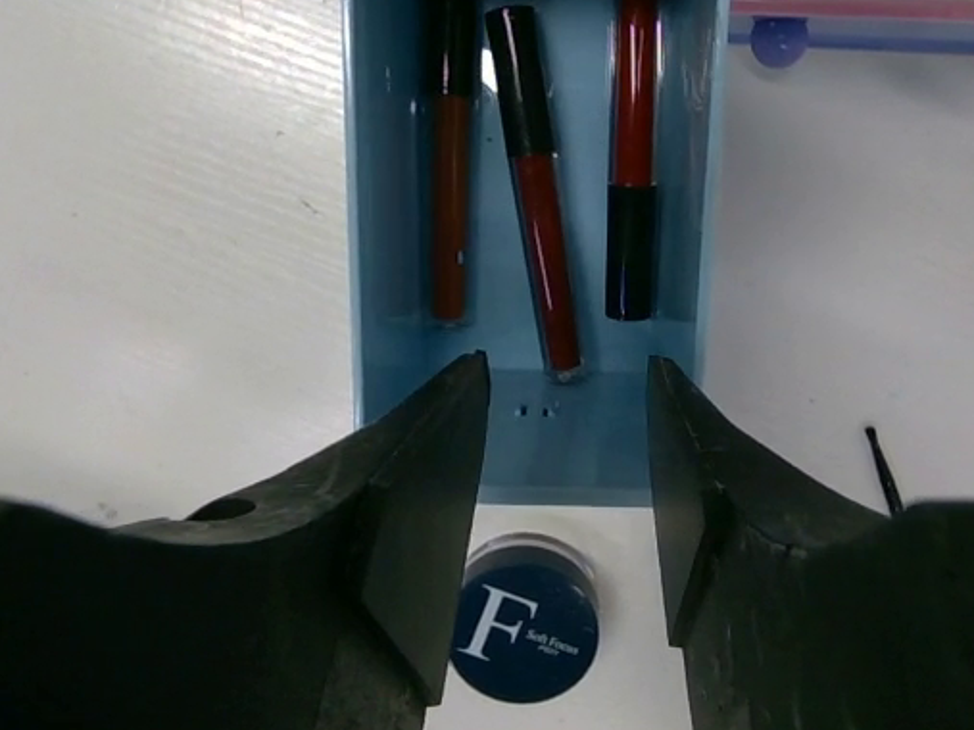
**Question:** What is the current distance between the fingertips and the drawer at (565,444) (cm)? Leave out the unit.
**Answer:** 4.0

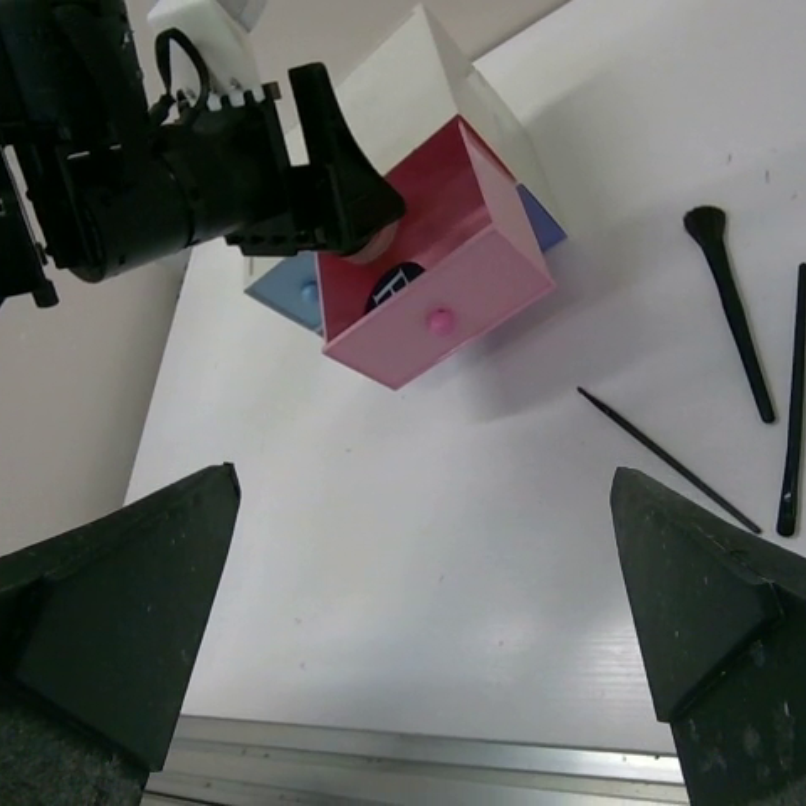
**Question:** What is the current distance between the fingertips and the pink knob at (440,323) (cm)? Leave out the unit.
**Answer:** 29.3

